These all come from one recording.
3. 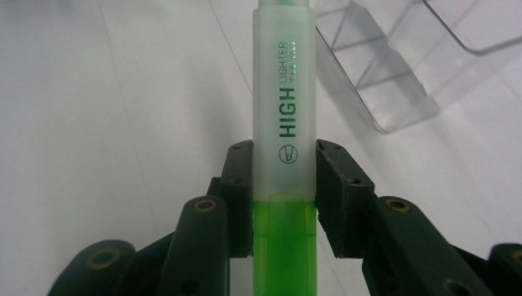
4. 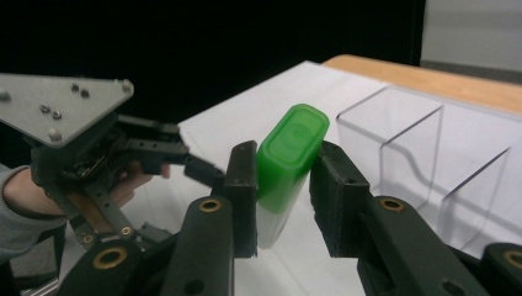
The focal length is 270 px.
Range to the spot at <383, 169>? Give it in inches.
6.9 inches
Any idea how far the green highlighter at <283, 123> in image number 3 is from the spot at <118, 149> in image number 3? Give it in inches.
5.7 inches
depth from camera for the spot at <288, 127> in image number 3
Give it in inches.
3.3 inches
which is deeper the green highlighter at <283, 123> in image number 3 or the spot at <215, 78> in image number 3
the spot at <215, 78> in image number 3
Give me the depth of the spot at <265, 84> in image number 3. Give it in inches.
3.3 inches
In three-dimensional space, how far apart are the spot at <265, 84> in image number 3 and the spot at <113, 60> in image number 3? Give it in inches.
7.1 inches
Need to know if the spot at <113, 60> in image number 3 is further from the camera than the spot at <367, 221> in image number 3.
yes
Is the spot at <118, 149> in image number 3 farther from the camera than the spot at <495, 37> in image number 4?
no
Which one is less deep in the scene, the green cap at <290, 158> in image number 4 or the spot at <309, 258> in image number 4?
the green cap at <290, 158> in image number 4
